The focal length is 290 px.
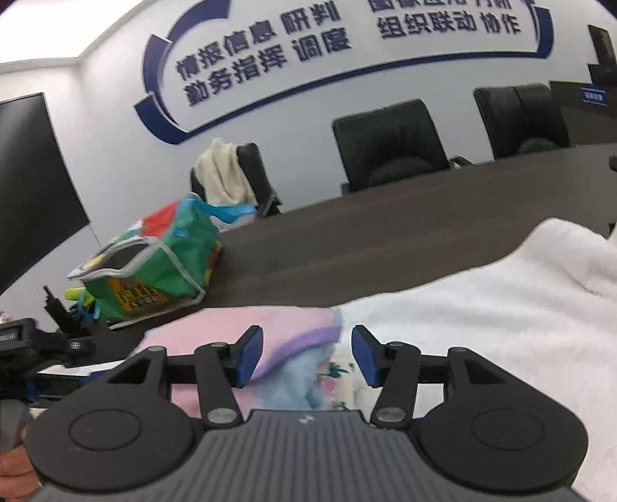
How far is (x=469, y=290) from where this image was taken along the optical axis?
0.289 metres

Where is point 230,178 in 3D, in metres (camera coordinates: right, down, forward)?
(-0.417, -0.446, 1.474)

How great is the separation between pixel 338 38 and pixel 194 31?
46.13 inches

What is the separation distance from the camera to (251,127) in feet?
6.805

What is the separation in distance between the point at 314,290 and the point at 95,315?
24.06 inches

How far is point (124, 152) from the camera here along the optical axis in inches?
86.55

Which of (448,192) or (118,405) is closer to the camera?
(118,405)

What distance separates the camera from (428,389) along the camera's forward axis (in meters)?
0.203

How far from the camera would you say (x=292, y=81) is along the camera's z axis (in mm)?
1876

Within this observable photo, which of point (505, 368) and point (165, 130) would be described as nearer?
point (505, 368)

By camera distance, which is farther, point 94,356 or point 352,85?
point 352,85

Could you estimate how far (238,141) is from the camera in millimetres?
2136

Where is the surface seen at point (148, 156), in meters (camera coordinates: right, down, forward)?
(-1.441, -0.952, 2.213)

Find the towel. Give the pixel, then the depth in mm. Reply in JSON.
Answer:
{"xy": [482, 317], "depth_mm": 252}

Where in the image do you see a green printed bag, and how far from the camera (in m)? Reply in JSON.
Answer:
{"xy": [154, 270], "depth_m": 0.450}

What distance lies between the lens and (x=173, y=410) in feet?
0.175

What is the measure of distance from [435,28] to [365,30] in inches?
22.40

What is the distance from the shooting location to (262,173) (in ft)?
5.018

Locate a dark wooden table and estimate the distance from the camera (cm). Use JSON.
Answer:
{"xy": [386, 239], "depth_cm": 46.9}

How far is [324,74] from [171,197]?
1688 millimetres
